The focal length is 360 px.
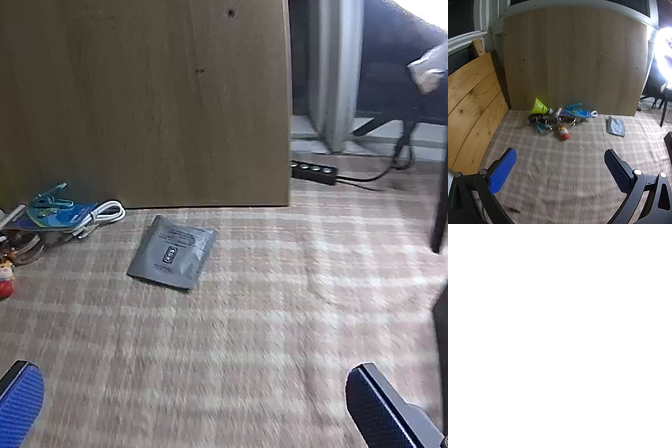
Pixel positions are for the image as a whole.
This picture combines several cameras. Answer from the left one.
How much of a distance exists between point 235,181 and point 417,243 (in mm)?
209

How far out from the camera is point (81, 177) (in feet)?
1.297

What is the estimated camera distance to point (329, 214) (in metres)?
0.382

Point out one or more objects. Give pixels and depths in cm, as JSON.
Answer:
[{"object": "checked beige cloth", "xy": [222, 323], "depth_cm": 30.2}, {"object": "grey pouch", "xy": [173, 252], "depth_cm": 35.8}]

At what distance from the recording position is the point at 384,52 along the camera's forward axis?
38.4 centimetres

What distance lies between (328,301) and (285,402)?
10.0cm

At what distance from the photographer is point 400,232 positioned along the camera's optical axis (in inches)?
14.05

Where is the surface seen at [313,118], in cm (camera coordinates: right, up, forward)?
(12.2, 14.4, 46.3)

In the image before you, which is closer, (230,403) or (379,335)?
(230,403)

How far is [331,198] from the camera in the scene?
399 mm

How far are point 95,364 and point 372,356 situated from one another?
237 millimetres

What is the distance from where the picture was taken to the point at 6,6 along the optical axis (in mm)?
277

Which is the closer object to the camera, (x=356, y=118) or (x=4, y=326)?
(x=4, y=326)

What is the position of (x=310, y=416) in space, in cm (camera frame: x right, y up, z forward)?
(6.9, -14.3, 23.9)

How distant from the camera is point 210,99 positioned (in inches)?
13.29

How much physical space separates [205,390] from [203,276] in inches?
4.40

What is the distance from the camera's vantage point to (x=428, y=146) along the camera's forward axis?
18.13 inches
